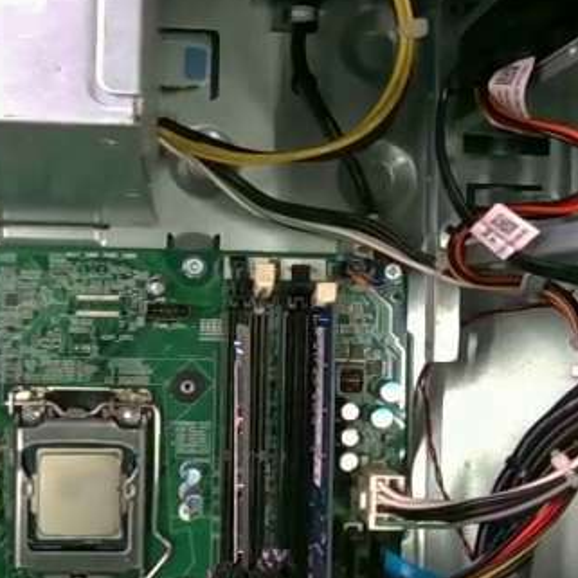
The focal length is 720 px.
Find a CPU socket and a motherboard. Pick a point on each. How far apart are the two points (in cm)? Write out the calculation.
CPU socket: pixel (87, 440), depth ≈ 25.3 cm
Motherboard: pixel (22, 440), depth ≈ 25.1 cm
Difference in the image plane ≈ 2.3 cm
Depth difference = 25.3 − 25.1 = 0.2 cm
Straight-line distance = √(difference in the image plane² + depth difference²) = √(2.3² + 0.2²) = 2.3 cm
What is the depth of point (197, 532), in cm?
26.0
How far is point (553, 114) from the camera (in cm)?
22.7
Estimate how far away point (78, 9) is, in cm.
11.6
